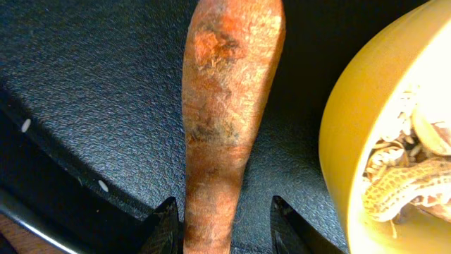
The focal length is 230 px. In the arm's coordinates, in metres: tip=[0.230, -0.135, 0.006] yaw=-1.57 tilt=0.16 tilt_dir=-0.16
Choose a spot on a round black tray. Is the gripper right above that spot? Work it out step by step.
Round black tray: at (91, 84)
Where the gripper would land: (223, 208)
Gap right in the picture: about -0.053 m
Gap up in the picture: about 0.049 m
Picture right, in the arm's axes = (cos(yaw), sin(yaw)) = (cos(-1.57), sin(-1.57)) = (0.001, -1.000)
Picture up, in the arm's axes = (-sin(yaw), cos(yaw)) = (1.000, 0.001)
Move = gap right * picture right + gap up * picture up = -0.053 * (0.001, -1.000) + 0.049 * (1.000, 0.001) = (0.049, 0.053) m
Goal = tip + move = (0.230, -0.135) + (0.049, 0.053) = (0.279, -0.082) m
Length of the move = sqrt(0.049^2 + 0.053^2) = 0.072 m
Lined up (within 0.02 m)? 0.072 >= 0.02, so no
